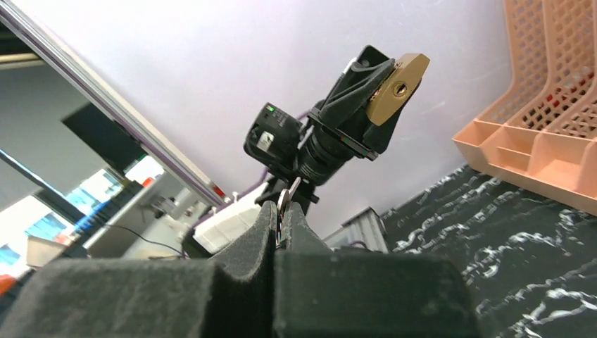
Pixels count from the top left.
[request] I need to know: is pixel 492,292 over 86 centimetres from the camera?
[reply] No
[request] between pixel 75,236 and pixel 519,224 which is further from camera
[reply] Pixel 75,236
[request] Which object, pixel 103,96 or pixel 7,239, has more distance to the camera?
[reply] Pixel 7,239
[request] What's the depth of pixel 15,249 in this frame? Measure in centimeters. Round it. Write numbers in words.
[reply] Two hundred fourteen centimetres
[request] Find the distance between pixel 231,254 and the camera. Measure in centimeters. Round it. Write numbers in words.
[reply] Eight centimetres
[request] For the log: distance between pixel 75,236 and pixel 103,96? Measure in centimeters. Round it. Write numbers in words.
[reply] Two hundred twenty-four centimetres
